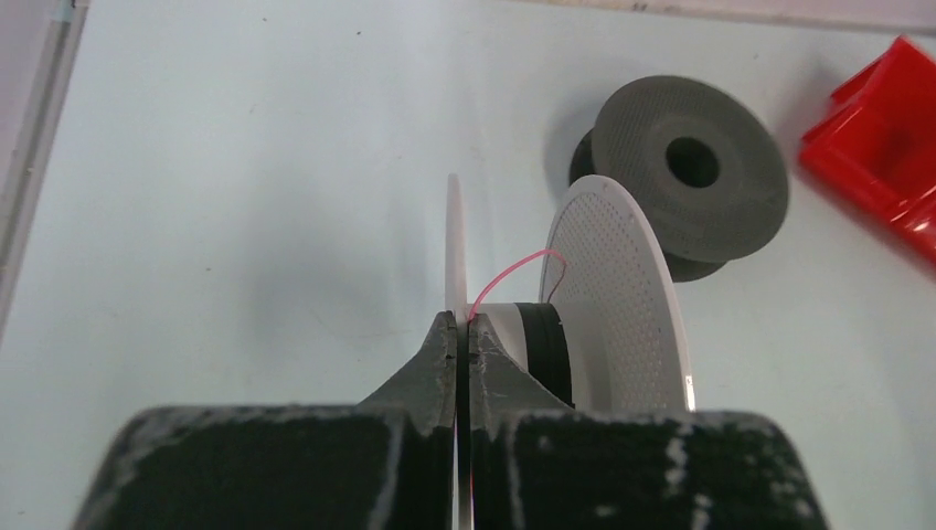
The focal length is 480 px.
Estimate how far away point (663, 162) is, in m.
0.439
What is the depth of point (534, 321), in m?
0.197
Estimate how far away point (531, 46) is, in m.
0.550
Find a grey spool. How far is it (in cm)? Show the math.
Pixel: (683, 146)
Endpoints: (628, 85), (760, 248)
Apparent size = √((760 − 628)² + (248 − 85)²) = 210 px
Real size ≈ 19.6 cm
Depth = focal length × real size / apparent size = 480 × 19.6 / 210 = 44.8 cm
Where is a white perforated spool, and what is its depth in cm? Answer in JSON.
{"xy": [615, 287], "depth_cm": 17.0}
